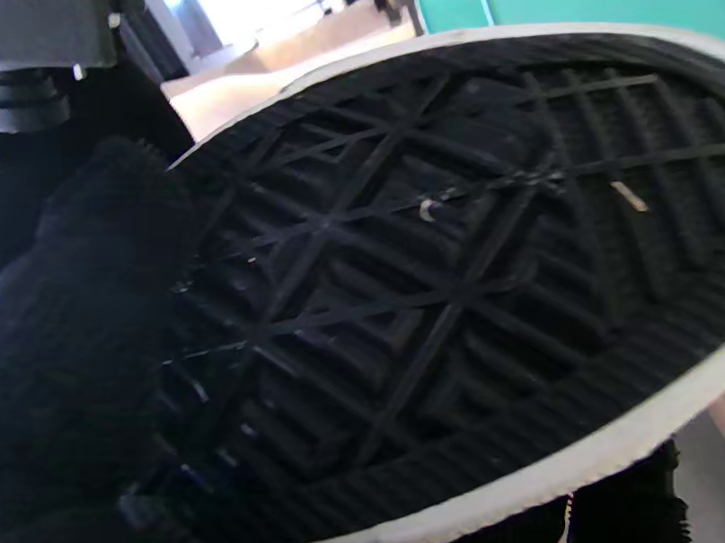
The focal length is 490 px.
Prompt: In this picture, how far from the camera is the point at (707, 7) in centimeters? Leave out the unit.
Response: 30.7

Prompt: Which is farther from the spot the photo was taken from, the point at (723, 512) or the point at (693, 24)?
Response: point at (723, 512)

Prompt: The point at (708, 535) nearer to the lens than the point at (327, 21)?
Response: Yep

Prompt: Camera distance of the point at (716, 431) in centimeters? Leave out the unit.
Response: 47.9

Prompt: what is distance between the point at (723, 512) and the point at (708, 535)
Use centimeters. Leave out the unit.
Response: 2.6

Prompt: Tell me the distance from the viewpoint to the point at (714, 455). Use centimeters. Leave out the unit.
Response: 46.7

Prompt: what is distance between the point at (716, 431) and the point at (693, 24)
Use centimeters. Leave out the unit.
Response: 37.3

